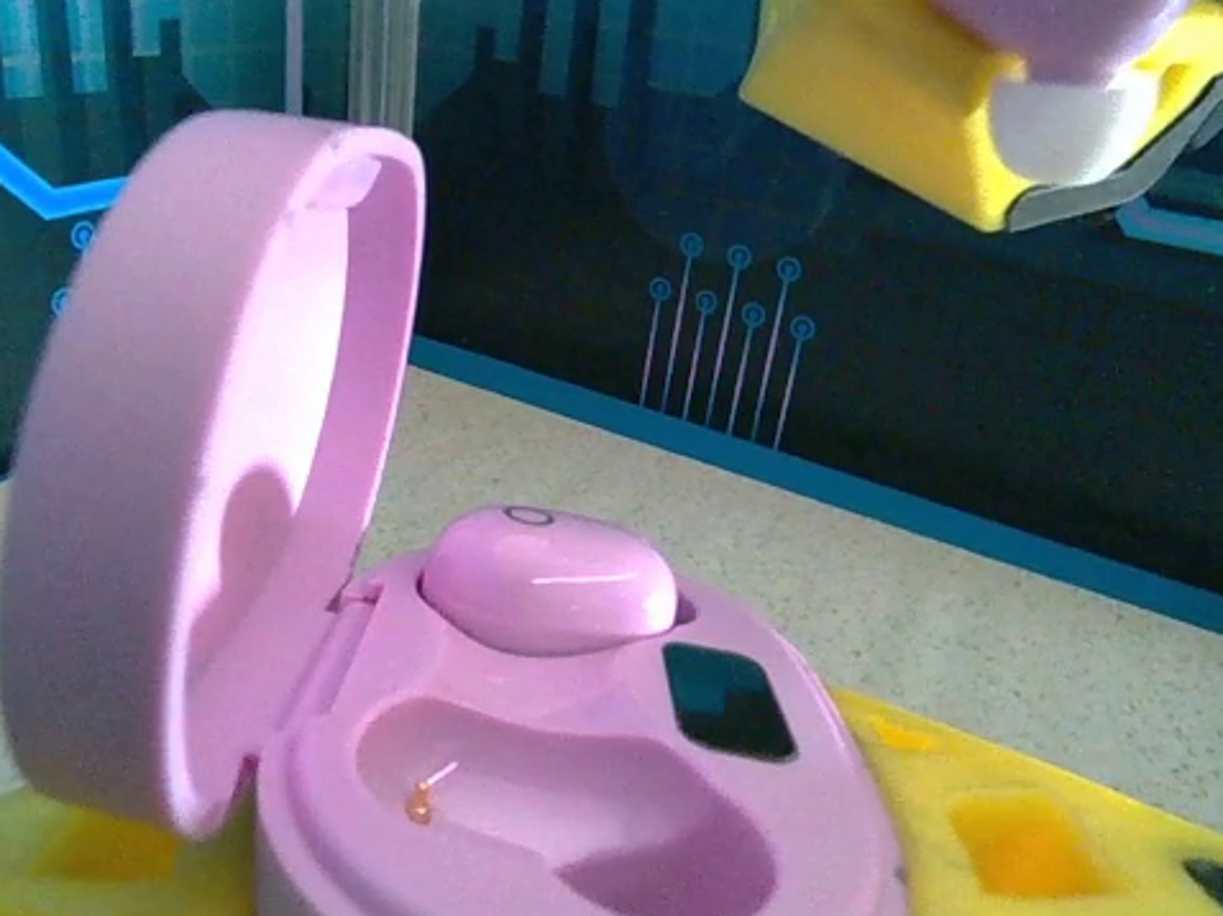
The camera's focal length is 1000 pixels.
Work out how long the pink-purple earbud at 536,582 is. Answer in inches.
0.8 in

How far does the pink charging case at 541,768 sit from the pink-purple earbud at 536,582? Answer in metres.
0.016 m

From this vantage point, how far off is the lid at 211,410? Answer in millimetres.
43 mm

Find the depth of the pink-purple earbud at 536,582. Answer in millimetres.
76 mm

